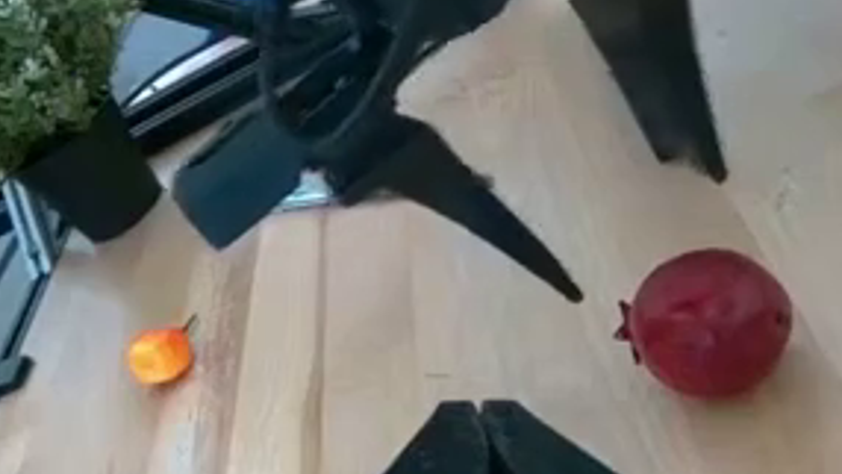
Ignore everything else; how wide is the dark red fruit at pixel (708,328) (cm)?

Best guess: 4.6 cm.

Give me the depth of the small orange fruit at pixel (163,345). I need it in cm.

It's roughly 47.8 cm from the lens.

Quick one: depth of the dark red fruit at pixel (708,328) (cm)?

I'd say 28.3 cm.

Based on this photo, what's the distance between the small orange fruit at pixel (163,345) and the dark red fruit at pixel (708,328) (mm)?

Roughly 284 mm in a straight line.

